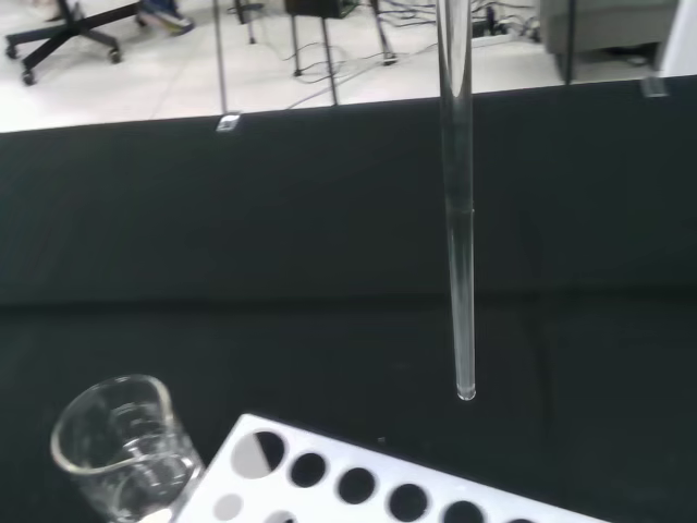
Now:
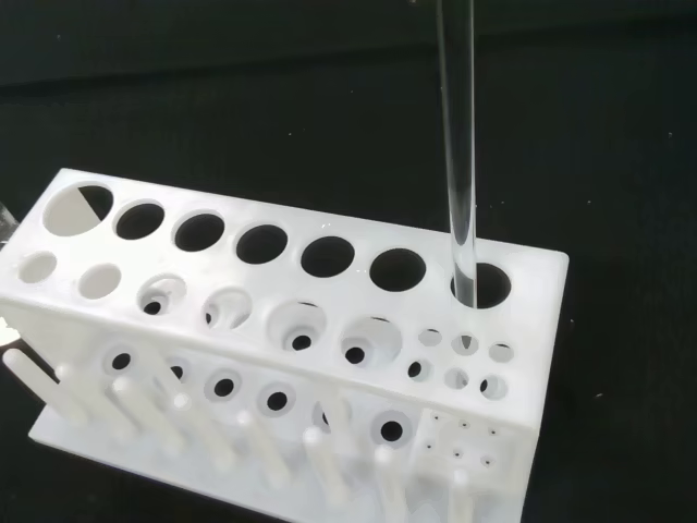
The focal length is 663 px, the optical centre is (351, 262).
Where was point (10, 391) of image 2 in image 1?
out of view
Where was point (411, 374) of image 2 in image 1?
out of view
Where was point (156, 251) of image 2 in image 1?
[323, 501]
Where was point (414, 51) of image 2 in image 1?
[510, 294]
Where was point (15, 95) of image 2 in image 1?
[173, 309]
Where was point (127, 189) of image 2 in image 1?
[297, 437]
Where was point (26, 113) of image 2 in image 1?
[182, 327]
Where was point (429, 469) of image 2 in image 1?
out of view
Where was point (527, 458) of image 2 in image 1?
out of view
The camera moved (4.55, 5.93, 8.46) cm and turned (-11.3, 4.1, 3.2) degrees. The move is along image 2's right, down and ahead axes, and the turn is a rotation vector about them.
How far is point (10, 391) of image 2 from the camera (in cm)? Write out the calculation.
Same point in image 1: out of view, so can't triangulate
Depth ≈ 34.8 cm
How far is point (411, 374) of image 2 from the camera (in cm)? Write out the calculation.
Same point in image 1: out of view, so can't triangulate
Depth ≈ 23.6 cm
